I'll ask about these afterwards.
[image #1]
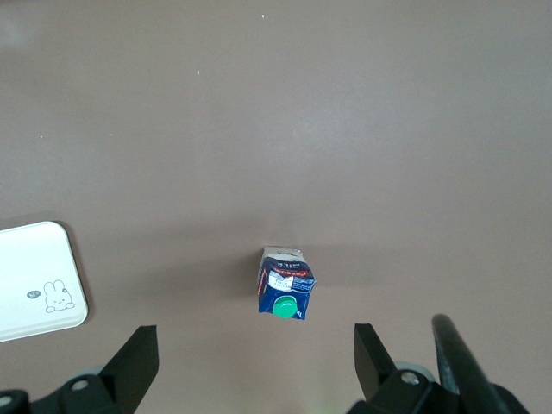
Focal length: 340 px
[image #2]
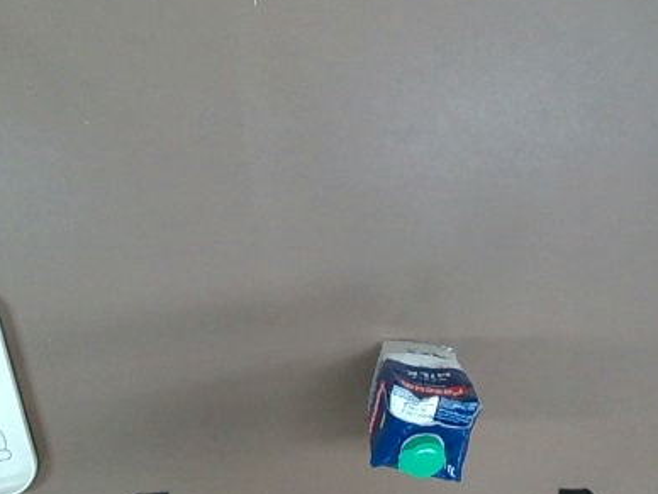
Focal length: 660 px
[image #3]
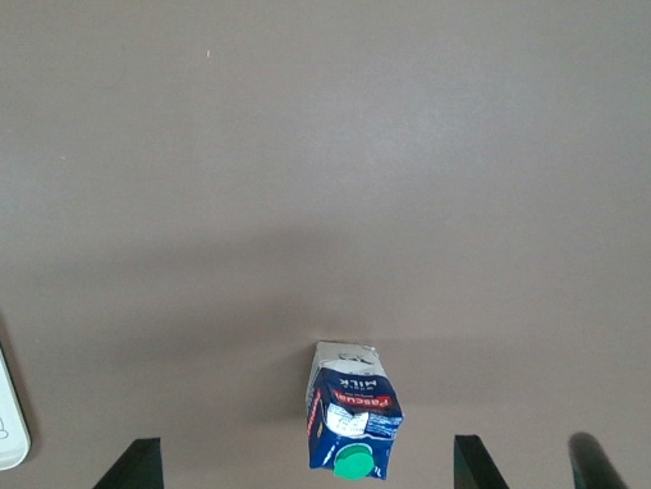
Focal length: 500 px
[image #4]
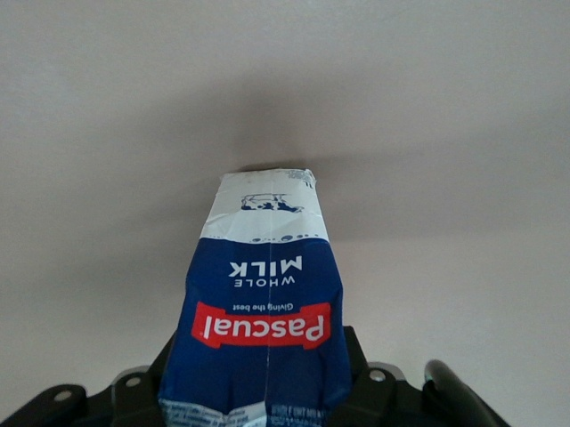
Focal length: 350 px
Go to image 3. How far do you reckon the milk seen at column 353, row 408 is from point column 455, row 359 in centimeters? ~23.1 cm
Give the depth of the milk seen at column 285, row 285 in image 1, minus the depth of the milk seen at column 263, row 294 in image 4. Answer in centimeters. 33.5 cm
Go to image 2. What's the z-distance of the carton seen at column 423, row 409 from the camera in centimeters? ~46.4 cm
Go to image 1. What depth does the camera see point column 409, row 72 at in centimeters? ~62.3 cm
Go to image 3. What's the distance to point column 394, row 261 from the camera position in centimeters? ~58.9 cm
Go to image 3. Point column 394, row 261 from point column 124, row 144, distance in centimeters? ~33.9 cm
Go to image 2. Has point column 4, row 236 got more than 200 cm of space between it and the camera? nope
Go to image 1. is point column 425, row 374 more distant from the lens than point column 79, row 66 nope
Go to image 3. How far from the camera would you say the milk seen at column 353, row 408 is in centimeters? ~41.9 cm
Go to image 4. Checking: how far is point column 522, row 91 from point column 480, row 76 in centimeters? ~3.4 cm
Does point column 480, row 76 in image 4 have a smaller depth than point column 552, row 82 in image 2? yep
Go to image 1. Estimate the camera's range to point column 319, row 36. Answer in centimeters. ~61.4 cm
